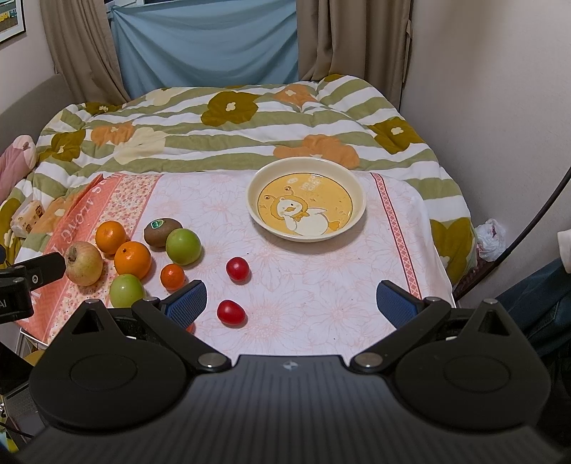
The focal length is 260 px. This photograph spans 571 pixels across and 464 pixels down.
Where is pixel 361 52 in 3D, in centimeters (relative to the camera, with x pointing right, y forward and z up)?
(38.5, 117.8, 88.3)

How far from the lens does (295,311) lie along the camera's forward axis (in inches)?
13.12

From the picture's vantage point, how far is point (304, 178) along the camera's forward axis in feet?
1.655

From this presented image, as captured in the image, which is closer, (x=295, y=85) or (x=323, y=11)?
(x=323, y=11)

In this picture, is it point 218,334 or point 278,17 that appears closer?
point 218,334

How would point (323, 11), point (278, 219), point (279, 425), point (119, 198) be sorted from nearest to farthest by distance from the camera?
1. point (279, 425)
2. point (278, 219)
3. point (119, 198)
4. point (323, 11)

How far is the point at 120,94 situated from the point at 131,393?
1.823 metres

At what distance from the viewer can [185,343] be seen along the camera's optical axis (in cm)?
6.4

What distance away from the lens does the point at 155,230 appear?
379mm

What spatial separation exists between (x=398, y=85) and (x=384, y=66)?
0.141 metres

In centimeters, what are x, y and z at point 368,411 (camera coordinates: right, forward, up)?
(1.5, 4.0, -3.7)

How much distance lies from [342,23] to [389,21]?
319mm

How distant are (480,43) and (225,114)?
3.592 feet

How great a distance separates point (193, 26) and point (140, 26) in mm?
353

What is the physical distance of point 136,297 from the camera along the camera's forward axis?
0.984 feet

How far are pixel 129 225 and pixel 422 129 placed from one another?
1.387m

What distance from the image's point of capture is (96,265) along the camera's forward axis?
0.332 m

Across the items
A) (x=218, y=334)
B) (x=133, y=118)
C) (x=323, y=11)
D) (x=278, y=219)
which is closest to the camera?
(x=218, y=334)

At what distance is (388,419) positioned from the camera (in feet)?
0.121

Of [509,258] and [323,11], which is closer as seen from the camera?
[509,258]

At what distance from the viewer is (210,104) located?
108.8 centimetres

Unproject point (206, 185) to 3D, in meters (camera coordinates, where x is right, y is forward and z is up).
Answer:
(-0.163, 0.505, 0.067)

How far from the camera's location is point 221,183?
50.6 cm
